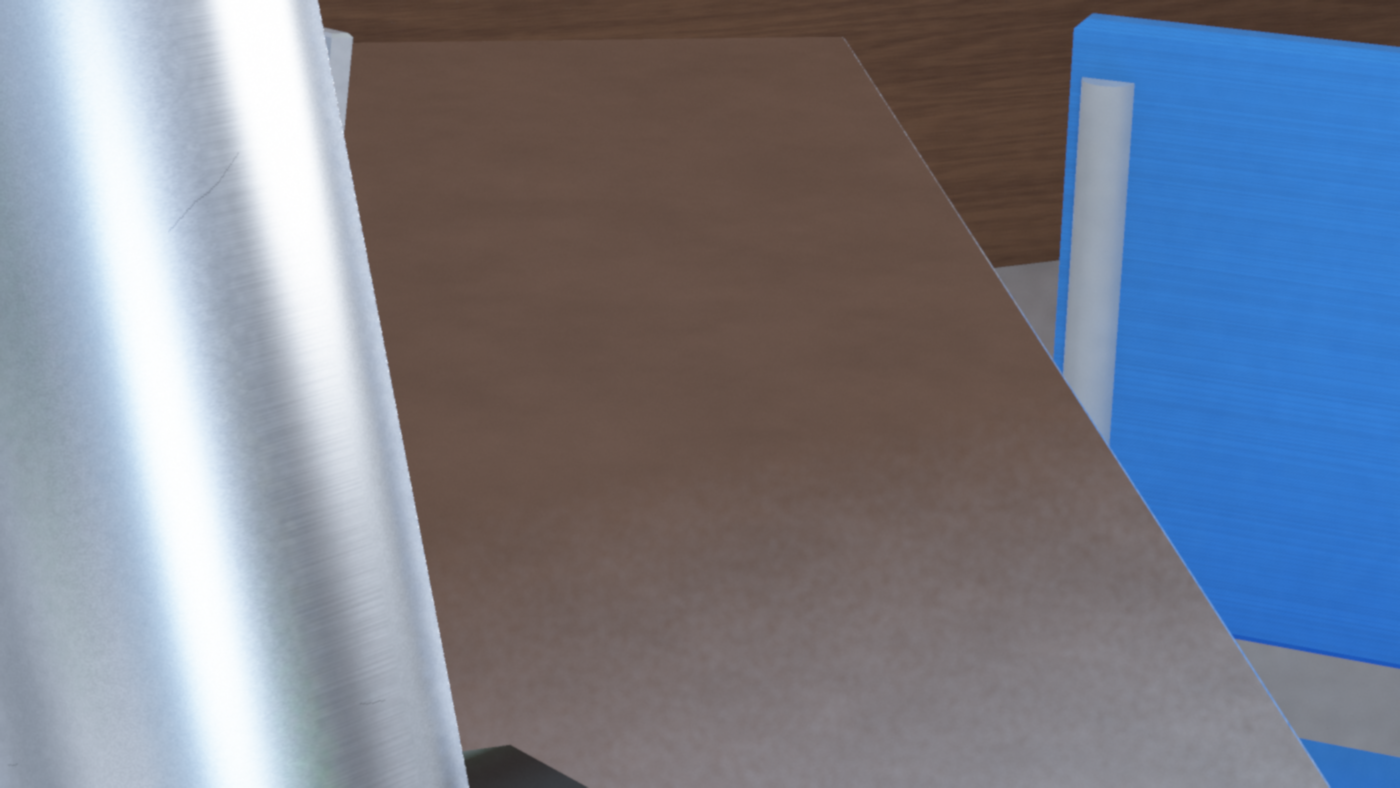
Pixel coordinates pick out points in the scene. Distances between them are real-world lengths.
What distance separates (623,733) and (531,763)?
1.309 ft

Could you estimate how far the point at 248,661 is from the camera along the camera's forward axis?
1.473 ft

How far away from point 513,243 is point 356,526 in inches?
35.38

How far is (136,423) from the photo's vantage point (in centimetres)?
44.1

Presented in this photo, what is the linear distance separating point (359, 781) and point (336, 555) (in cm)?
3.5

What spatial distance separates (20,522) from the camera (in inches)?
17.62

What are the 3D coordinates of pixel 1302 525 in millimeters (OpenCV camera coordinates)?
(319, 70, 1601)

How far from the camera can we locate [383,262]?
4.346 feet

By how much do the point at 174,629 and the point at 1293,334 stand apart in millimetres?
1189

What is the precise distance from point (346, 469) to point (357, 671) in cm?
3.1

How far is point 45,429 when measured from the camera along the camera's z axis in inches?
17.41

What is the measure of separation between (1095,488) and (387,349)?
30.2 cm

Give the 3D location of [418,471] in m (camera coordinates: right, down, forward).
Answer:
(-0.103, 0.028, 1.101)

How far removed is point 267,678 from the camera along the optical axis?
450mm

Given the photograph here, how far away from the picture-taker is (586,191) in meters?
1.429

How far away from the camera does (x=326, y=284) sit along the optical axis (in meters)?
0.457

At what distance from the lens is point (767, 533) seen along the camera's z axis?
1054mm

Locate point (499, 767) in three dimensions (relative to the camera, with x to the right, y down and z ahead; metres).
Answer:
(-0.034, 0.063, 0.512)
